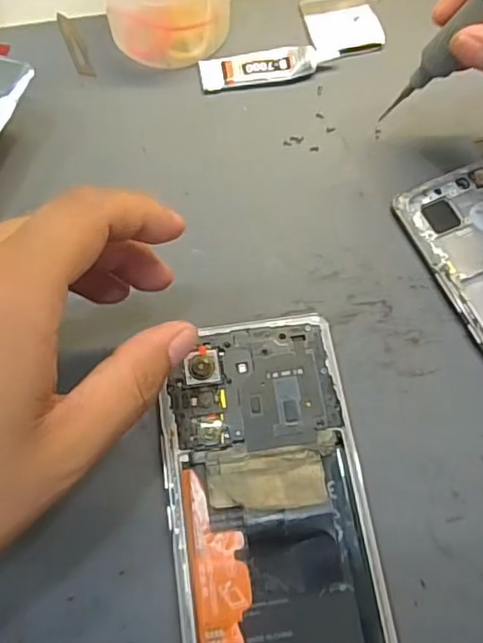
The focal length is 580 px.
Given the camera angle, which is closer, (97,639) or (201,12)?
(97,639)

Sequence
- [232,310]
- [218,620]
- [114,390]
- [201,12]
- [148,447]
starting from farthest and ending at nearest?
1. [201,12]
2. [232,310]
3. [148,447]
4. [218,620]
5. [114,390]

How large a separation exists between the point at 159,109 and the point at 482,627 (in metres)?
0.260

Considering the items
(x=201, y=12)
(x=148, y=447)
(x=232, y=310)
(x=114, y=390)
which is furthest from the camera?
(x=201, y=12)

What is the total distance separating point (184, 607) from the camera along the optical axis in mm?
202

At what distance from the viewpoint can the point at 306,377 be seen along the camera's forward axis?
0.230 meters

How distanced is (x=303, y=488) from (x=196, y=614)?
5.6cm

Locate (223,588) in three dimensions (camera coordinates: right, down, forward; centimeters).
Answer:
(-0.6, 9.2, 20.2)

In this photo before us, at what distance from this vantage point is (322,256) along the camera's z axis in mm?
259

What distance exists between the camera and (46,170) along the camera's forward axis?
0.889 feet

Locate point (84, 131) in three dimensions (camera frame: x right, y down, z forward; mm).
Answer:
(-77, -93, 282)

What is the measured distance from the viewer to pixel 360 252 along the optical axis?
0.854 ft

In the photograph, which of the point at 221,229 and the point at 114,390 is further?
the point at 221,229

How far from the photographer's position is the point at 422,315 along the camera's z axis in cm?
24.8

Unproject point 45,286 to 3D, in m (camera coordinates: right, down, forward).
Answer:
(-0.049, -0.009, 0.144)

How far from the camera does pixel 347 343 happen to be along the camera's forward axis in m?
0.244

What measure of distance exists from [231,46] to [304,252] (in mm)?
123

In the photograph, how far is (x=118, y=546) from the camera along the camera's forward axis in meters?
0.215

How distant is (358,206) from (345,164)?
0.024 m

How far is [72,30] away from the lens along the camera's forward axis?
0.304m

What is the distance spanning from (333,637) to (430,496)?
0.205ft

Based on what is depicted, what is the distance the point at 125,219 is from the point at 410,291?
0.136m

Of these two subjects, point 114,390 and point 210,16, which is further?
point 210,16
